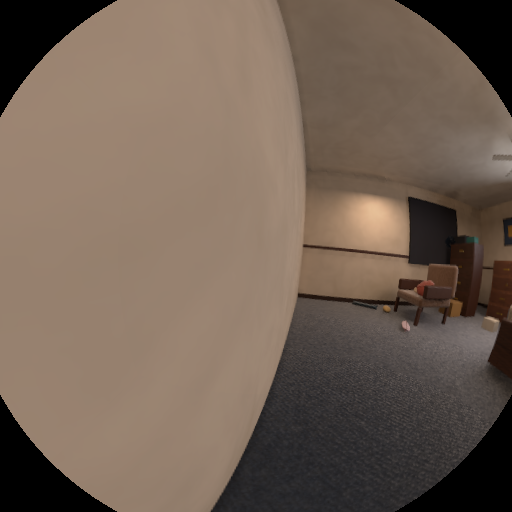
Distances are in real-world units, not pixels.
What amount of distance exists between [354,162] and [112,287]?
3644mm

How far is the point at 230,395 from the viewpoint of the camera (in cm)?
24.2

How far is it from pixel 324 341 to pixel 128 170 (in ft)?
6.351

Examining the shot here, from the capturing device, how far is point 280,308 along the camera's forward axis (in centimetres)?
77.1

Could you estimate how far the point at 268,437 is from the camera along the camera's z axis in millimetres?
510

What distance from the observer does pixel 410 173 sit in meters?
2.236

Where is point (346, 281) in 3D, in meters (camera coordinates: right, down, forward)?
(1.817, 0.512, 3.177)

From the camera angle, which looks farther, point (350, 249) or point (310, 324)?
point (350, 249)

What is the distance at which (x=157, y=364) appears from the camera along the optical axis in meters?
0.096

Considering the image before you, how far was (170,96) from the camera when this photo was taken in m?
0.075

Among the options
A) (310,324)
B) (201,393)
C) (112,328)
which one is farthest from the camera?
(310,324)

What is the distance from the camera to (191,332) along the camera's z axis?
5.50 inches

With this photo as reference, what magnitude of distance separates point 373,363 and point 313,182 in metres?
3.370

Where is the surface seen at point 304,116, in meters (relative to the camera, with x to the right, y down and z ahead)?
(0.639, -1.837, 1.736)

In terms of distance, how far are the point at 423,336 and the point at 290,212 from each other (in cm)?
237.4

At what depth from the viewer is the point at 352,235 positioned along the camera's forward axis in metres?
3.138

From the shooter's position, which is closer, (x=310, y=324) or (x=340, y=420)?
(x=340, y=420)

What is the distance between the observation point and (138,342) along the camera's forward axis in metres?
0.083

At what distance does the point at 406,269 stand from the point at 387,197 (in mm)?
1594

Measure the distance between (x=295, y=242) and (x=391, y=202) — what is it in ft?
10.613

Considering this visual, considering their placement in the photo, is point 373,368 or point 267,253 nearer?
point 267,253

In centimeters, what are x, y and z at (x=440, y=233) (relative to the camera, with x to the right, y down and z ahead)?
(425.0, -51.8, 240.1)

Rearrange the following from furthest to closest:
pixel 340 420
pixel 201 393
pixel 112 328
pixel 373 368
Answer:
pixel 373 368 > pixel 340 420 > pixel 201 393 > pixel 112 328
